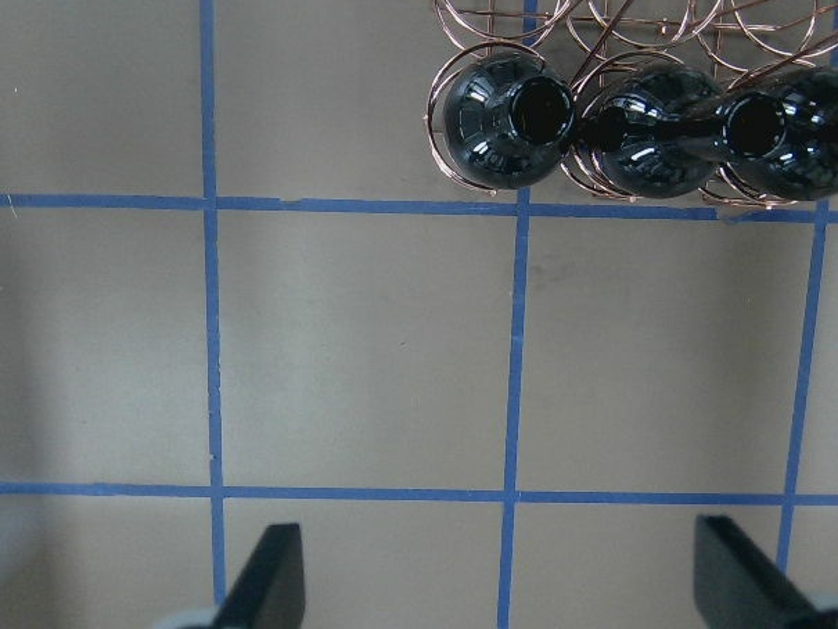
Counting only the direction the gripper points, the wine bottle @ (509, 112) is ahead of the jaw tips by 3.8 in.
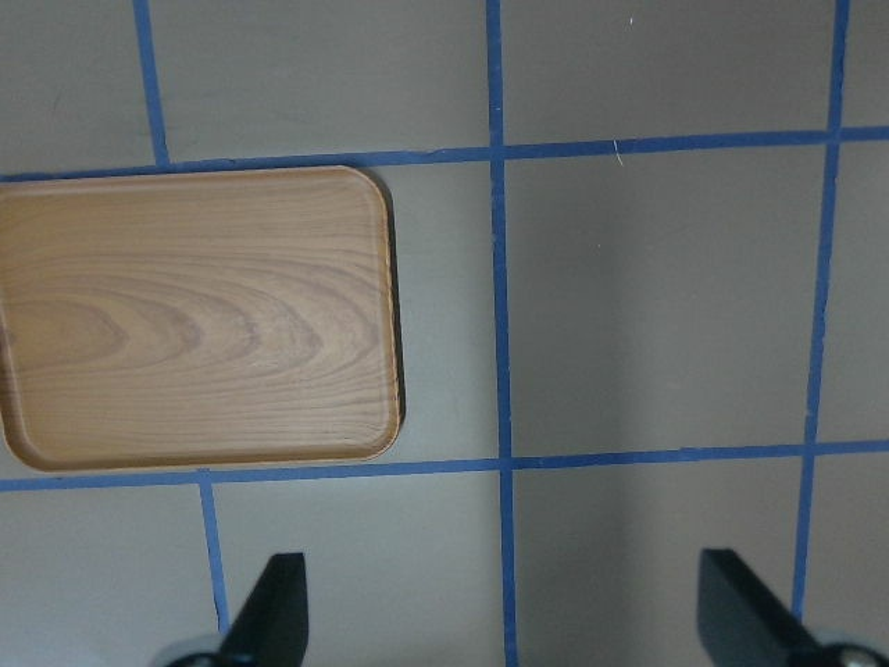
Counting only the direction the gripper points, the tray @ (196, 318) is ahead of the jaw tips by 13.0 in.
